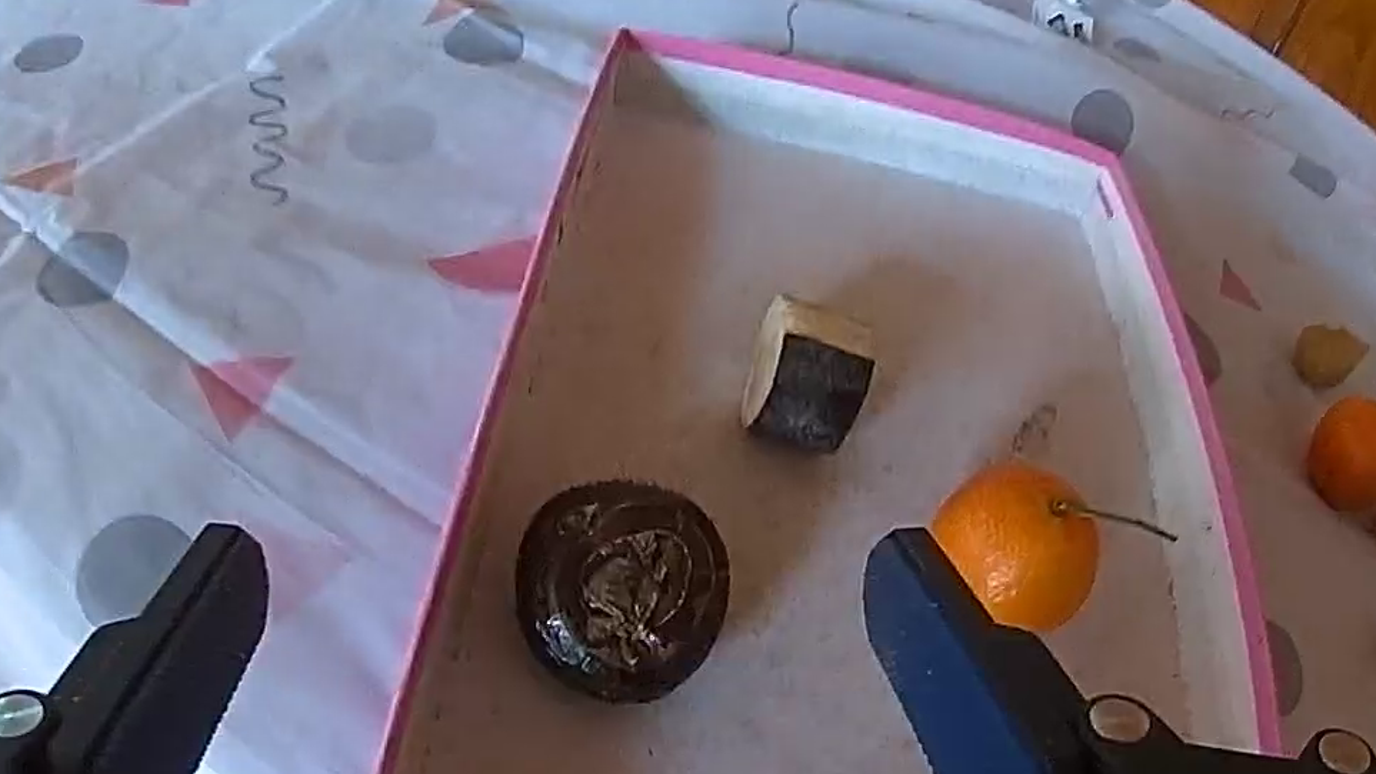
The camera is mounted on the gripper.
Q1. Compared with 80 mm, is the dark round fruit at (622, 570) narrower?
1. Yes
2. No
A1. 1

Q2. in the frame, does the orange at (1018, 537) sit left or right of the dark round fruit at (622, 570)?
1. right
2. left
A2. 1

